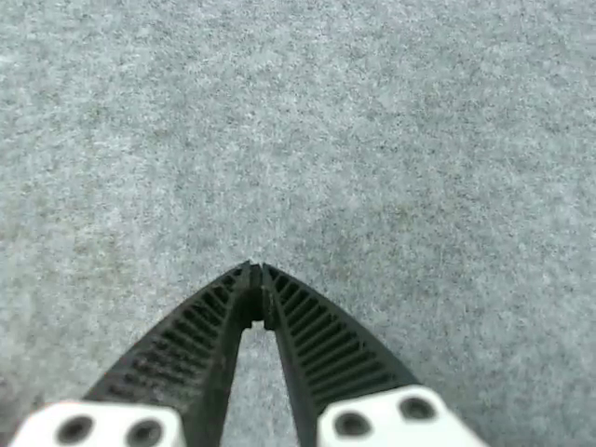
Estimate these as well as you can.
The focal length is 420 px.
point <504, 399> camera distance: 17.0 cm.
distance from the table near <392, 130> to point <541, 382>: 12.6 cm.
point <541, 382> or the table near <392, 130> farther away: The table near <392, 130>.
